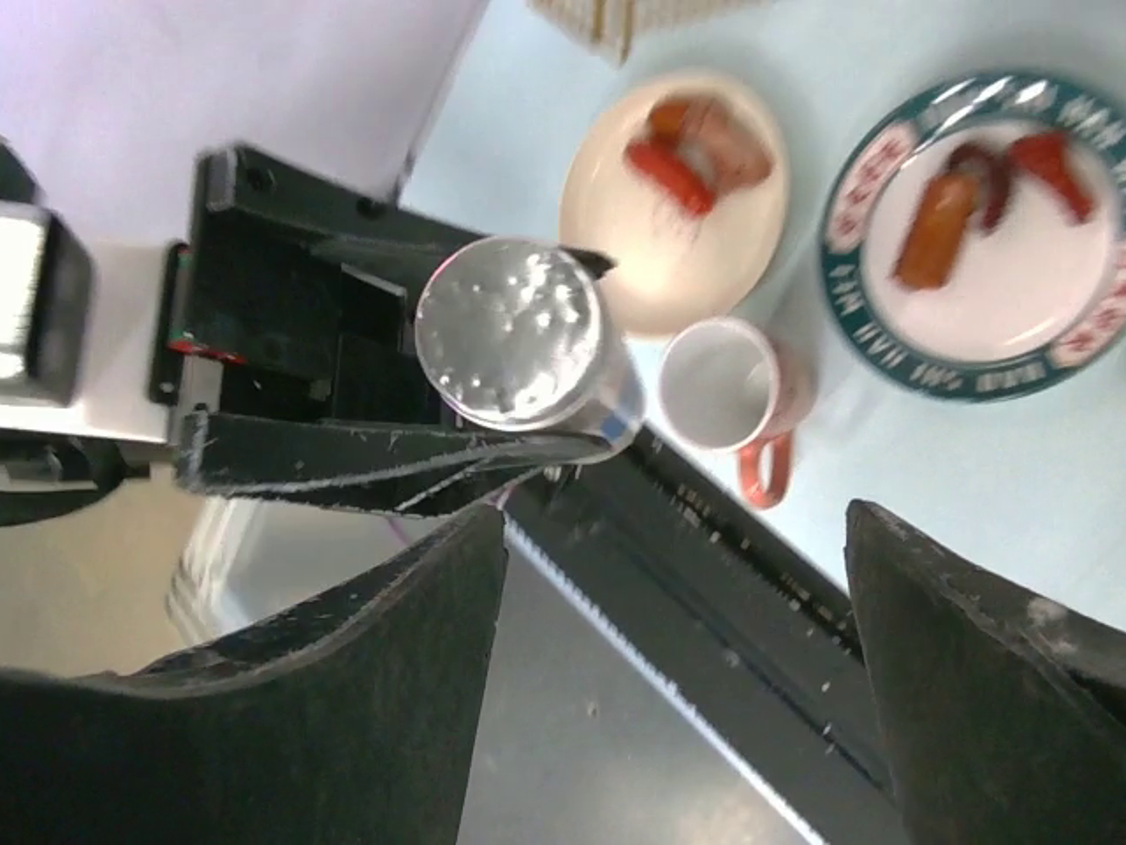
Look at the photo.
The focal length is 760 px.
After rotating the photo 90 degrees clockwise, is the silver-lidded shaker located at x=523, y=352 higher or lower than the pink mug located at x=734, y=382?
higher
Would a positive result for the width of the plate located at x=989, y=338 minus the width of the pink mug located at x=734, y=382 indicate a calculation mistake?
no
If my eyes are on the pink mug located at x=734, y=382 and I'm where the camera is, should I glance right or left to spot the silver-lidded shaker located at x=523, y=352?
left
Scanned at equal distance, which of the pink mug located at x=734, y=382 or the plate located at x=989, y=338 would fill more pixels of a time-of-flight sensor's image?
the plate
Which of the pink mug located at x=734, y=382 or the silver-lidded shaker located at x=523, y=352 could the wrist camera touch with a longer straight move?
the pink mug
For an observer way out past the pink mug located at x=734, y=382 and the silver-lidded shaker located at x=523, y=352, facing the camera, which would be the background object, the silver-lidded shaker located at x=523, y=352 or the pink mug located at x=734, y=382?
the silver-lidded shaker
